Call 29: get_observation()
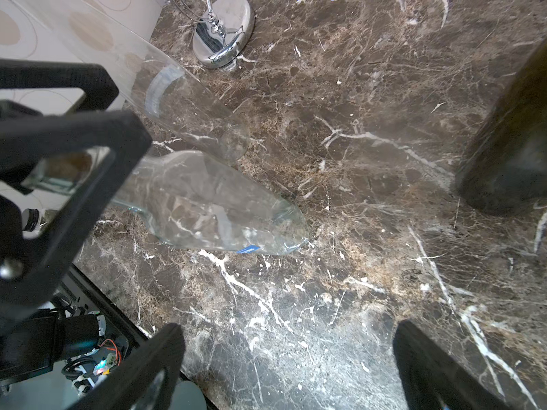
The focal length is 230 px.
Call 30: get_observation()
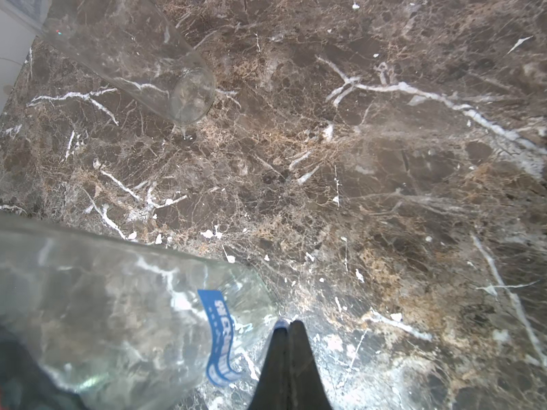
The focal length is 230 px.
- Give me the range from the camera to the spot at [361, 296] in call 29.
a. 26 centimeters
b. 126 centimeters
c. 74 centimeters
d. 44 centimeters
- a. 26 centimeters
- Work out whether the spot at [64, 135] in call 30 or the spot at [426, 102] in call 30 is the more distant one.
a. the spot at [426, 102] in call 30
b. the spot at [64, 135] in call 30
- b. the spot at [64, 135] in call 30
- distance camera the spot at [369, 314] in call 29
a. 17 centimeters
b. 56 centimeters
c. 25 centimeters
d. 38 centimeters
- c. 25 centimeters
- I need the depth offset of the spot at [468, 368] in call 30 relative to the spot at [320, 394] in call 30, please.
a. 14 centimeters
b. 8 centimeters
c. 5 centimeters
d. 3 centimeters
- b. 8 centimeters
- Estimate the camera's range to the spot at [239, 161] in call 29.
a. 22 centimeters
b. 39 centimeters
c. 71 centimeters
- b. 39 centimeters
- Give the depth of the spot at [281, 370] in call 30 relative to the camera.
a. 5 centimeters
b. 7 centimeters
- b. 7 centimeters
